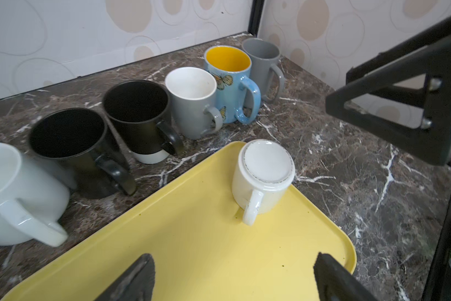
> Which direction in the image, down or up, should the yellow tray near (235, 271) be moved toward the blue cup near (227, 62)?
up
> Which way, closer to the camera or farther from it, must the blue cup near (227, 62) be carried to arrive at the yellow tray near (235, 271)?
closer
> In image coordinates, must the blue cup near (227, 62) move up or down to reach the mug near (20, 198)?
down
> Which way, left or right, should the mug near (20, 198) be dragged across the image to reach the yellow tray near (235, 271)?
right
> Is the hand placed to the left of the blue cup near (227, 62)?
no
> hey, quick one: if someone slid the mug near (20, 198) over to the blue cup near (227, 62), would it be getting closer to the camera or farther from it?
farther
